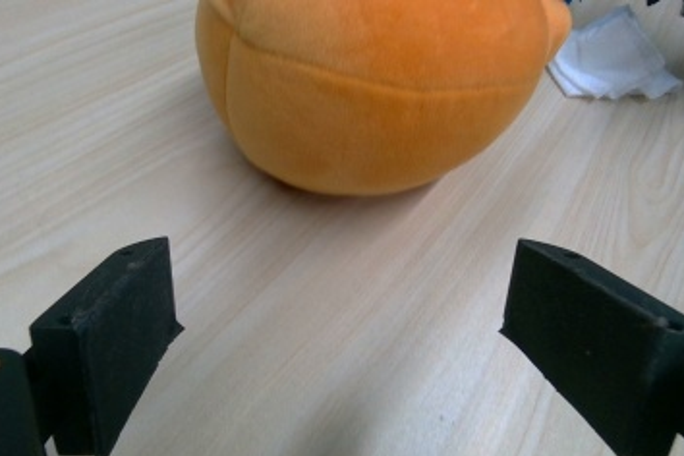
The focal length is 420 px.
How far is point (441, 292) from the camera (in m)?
0.172
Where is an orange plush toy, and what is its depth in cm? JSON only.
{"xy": [368, 89], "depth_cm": 11.8}
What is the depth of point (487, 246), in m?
0.189
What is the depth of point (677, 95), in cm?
29.1
